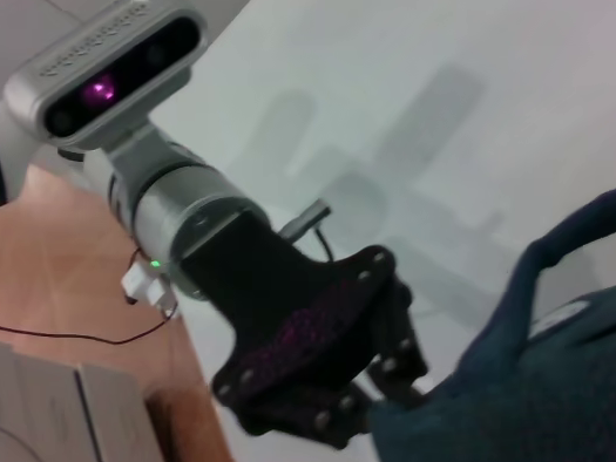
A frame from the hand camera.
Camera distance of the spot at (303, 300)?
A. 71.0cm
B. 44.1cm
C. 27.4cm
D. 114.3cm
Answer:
C. 27.4cm
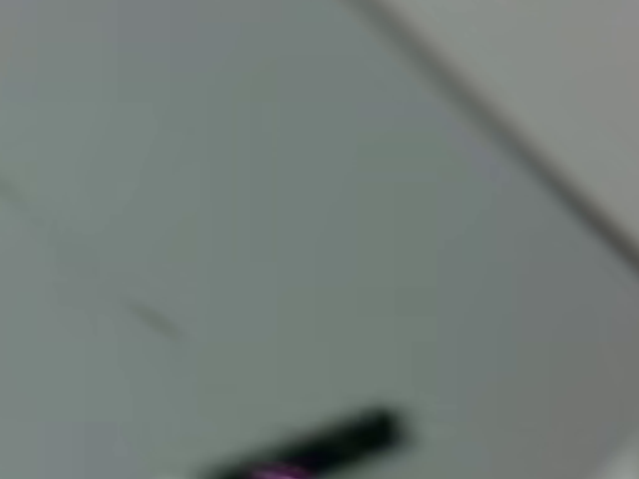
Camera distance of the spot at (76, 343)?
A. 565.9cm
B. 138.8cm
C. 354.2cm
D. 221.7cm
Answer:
B. 138.8cm
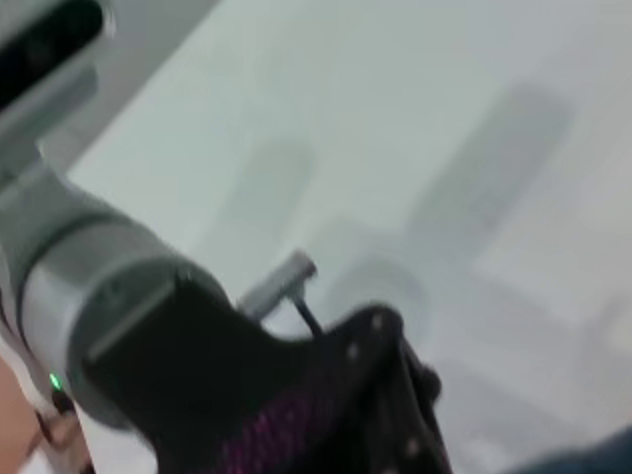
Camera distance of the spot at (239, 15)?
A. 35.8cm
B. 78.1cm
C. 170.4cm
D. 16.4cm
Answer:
B. 78.1cm
